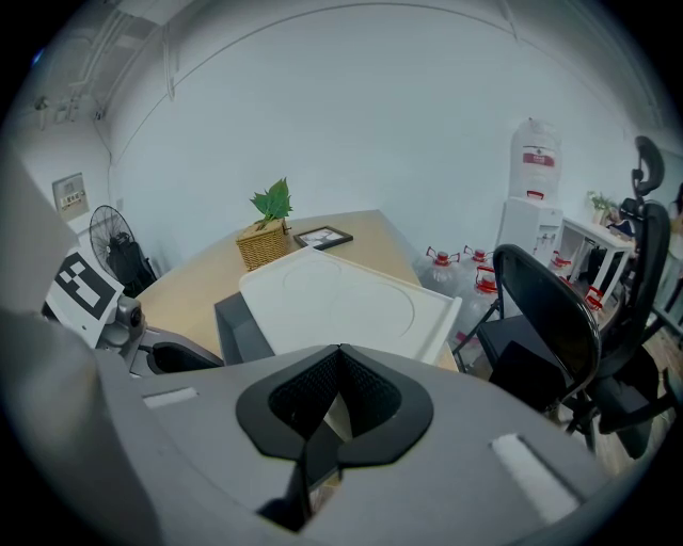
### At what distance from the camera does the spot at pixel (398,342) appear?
0.113m

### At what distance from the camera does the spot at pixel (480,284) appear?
0.598m

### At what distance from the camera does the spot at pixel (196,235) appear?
1.015m

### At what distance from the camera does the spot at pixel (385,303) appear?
0.151m

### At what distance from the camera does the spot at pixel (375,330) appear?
0.127m

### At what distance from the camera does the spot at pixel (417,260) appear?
0.965m

